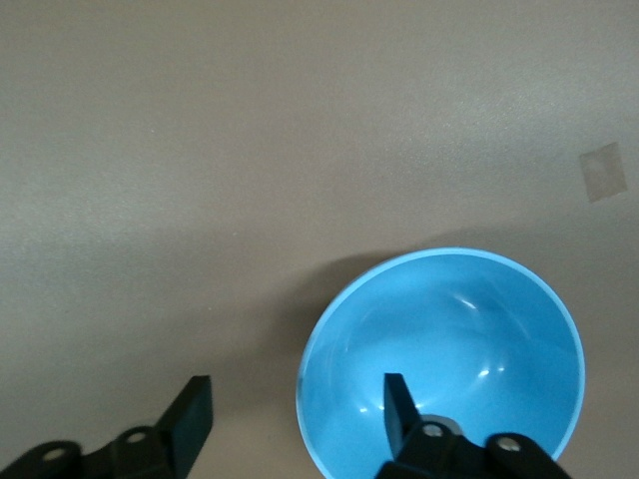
**Question:** The spot at pixel <383, 195> is how far from the camera?
**Answer:** 21.6cm

**Question:** How far off is the spot at pixel <340, 51> from the spot at pixel <239, 426>?
**Answer:** 22.0cm

**Question:** i need the depth for the spot at pixel <153, 220>
**Answer:** 21.0cm

**Question:** Measure the straight-line distance from the spot at pixel <383, 195> to the spot at pixel <293, 316>.
**Answer:** 8.6cm

**Question:** Could you check if the spot at pixel <239, 426> is closer to the camera than 30cm? True or false?
**Answer:** true

**Question:** Estimate how far from the lens the spot at pixel <109, 323> is.
**Answer:** 21.5cm

**Question:** i need the depth for the spot at pixel <293, 316>
**Answer:** 22.2cm

